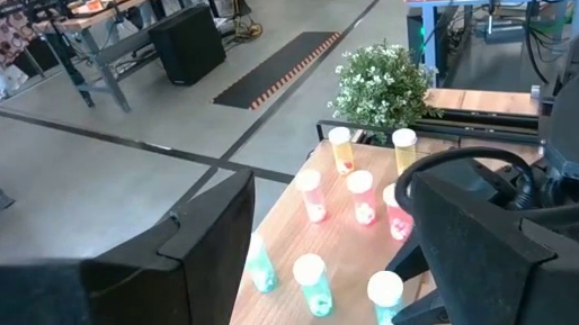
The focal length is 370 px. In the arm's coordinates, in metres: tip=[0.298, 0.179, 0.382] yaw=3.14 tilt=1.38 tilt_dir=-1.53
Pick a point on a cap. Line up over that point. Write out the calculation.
Cap: pixel (406, 135)
Going straight down, the gripper lands: below the picture
Error right in the picture ≈ 0.070 m
Error up in the picture ≈ 0.286 m
Picture right, in the arm's axes = (cos(yaw), sin(yaw)) = (cos(3.14), sin(3.14)) = (-1.000, 0.002)
Picture up, in the arm's axes = (-sin(yaw), cos(yaw)) = (-0.002, -1.000)
Move = error right × picture right + error up × picture up = 0.070 × (-1.000, 0.002) + 0.286 × (-0.002, -1.000) = (-0.071, -0.286) m
Goal = tip + move = (0.298, 0.179) + (-0.071, -0.286) = (0.227, -0.107) m
Length of the move = √((-0.071)² + (-0.286)²) = 0.295 m
Lined up before the move (within 0.02 m)? 0.295 ≥ 0.02, so no
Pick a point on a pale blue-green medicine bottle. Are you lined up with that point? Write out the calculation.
Pale blue-green medicine bottle: pixel (310, 268)
Going straight down, the gripper lands: below the picture
Error right in the picture ≈ -0.050 m
Error up in the picture ≈ 0.122 m
Picture right, in the arm's axes = (cos(yaw), sin(yaw)) = (cos(3.14), sin(3.14)) = (-1.000, 0.002)
Picture up, in the arm's axes = (-sin(yaw), cos(yaw)) = (-0.002, -1.000)
Move = error right × picture right + error up × picture up = -0.050 × (-1.000, 0.002) + 0.122 × (-0.002, -1.000) = (0.050, -0.122) m
Goal = tip + move = (0.298, 0.179) + (0.050, -0.122) = (0.348, 0.057) m
Length of the move = √(0.050² + (-0.122)²) = 0.132 m
Lined up (within 0.02 m)? 0.132 ≥ 0.02, so no
